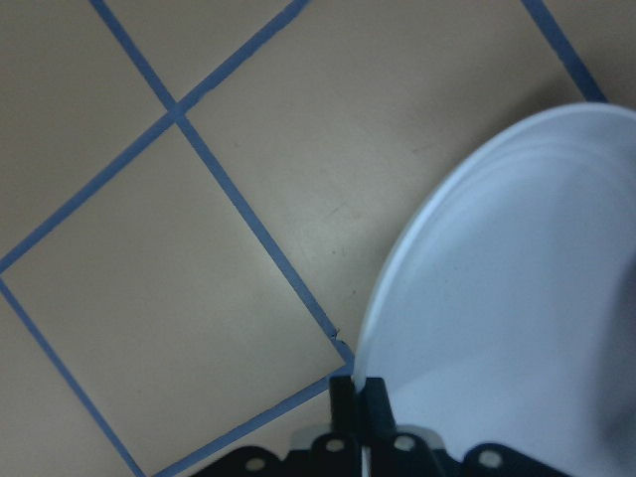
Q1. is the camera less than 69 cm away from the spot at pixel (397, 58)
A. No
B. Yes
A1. B.

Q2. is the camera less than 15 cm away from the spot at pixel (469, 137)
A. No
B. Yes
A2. A.

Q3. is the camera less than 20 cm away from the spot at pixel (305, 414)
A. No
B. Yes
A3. A.

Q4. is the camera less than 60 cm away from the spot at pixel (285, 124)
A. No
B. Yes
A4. B.

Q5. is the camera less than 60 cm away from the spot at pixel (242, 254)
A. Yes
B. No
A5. A.

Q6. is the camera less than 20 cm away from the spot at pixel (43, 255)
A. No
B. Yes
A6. A.

